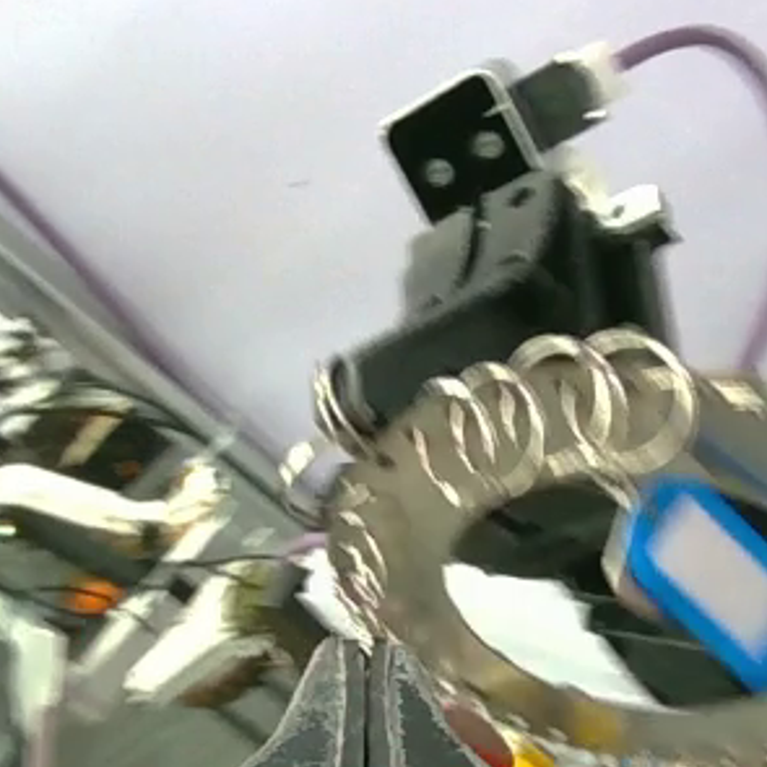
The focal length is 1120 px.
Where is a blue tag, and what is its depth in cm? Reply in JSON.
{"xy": [713, 573], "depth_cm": 19.9}
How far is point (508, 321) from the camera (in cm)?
27.5
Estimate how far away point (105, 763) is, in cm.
368.5
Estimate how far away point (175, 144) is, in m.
0.66
